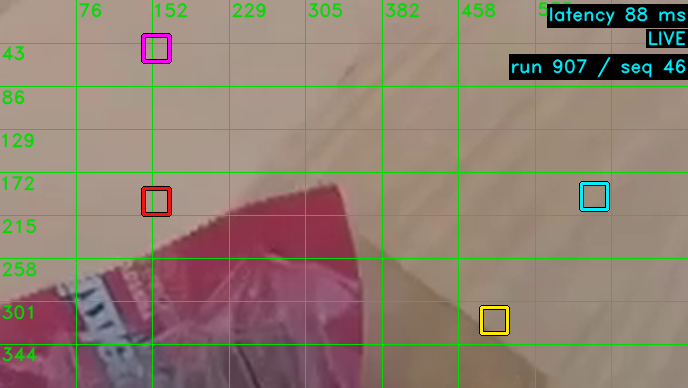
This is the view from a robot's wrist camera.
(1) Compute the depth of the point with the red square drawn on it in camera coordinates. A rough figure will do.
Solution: Estimated at 97 mm.
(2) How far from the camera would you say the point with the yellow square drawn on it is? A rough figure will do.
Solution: The point with the yellow square drawn on it sits about 100 mm away.
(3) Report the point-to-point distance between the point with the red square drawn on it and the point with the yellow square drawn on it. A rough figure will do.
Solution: I get 40 mm.
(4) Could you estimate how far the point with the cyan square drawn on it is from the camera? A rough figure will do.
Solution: I'd estimate 108 mm.
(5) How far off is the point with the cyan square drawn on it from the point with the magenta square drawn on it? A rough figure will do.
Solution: The distance is about 54 mm.
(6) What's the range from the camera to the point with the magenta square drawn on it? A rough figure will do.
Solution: About 104 mm from the camera.
